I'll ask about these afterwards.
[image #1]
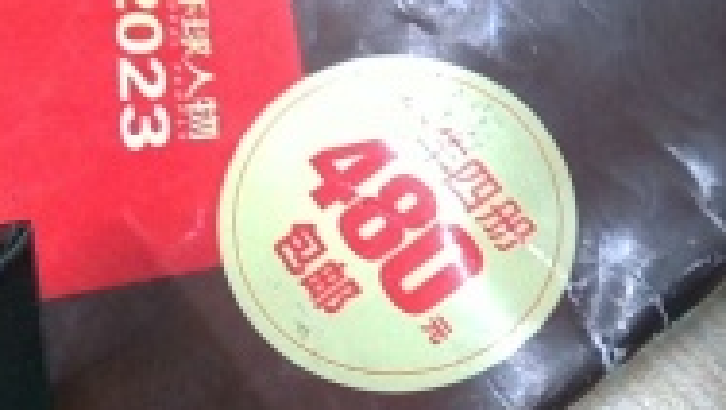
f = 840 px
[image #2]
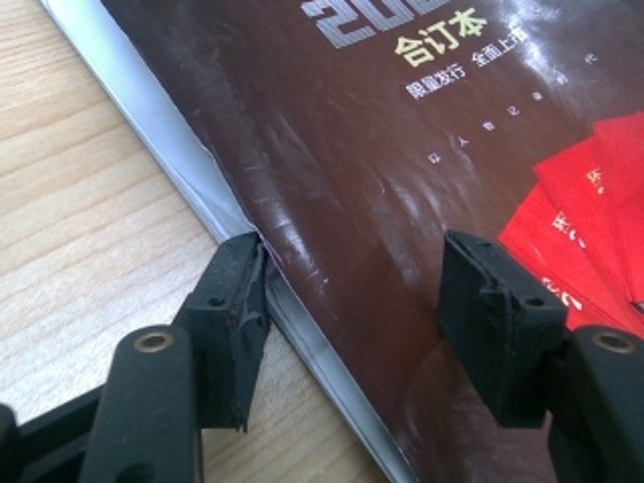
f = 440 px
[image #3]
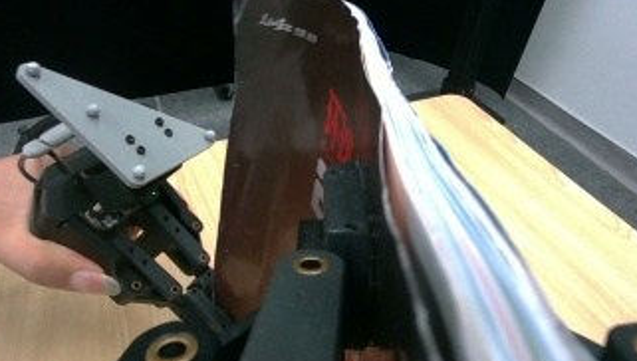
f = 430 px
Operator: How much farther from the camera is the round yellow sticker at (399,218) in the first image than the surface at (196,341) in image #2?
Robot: 3.4cm
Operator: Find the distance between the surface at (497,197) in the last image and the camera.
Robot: 46.3cm
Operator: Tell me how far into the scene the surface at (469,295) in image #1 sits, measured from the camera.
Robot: 9.8cm
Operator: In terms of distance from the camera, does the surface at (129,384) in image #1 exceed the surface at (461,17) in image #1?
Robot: no
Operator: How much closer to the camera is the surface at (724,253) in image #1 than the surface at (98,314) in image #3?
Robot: 24.6cm
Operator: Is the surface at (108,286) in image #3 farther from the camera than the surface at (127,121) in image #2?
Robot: yes
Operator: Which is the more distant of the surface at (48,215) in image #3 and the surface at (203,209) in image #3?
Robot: the surface at (203,209) in image #3
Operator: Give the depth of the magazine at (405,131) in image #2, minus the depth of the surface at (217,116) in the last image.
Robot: -153.3cm
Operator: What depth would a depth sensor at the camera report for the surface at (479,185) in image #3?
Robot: 47.7cm
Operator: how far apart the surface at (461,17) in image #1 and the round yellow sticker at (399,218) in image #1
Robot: 3.1cm
